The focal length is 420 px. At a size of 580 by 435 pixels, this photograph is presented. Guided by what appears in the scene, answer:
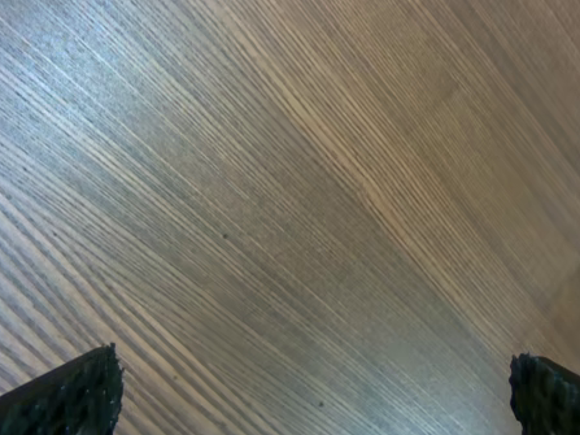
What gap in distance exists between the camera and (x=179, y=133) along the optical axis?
0.211 meters

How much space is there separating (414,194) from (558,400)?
0.593 feet

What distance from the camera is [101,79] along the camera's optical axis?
20.1 centimetres

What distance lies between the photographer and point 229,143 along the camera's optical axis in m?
0.218

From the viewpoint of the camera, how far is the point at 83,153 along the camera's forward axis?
19.9cm

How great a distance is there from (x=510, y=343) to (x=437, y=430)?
0.076m

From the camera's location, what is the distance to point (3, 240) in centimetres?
19.1

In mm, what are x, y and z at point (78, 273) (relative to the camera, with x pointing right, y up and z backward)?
(-96, -26, -200)

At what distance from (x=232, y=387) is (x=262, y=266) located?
0.064 meters

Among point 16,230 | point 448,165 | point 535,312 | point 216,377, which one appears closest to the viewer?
point 16,230

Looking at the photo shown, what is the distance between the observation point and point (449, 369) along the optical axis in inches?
10.11

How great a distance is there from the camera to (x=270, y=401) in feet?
0.737

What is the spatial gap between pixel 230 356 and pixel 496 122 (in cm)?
21.8

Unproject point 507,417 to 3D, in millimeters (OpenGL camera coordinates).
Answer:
(148, -136, -271)

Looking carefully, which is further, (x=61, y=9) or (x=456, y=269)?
(x=456, y=269)

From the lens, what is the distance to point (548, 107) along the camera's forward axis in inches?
11.00

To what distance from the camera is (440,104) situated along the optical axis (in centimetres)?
25.4

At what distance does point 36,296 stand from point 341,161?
6.33 inches

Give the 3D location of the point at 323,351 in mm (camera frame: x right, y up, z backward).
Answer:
(19, -74, -233)

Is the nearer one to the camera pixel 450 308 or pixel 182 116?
pixel 182 116

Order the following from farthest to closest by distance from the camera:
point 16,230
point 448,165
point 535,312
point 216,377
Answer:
1. point 535,312
2. point 448,165
3. point 216,377
4. point 16,230

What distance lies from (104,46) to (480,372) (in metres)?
0.283
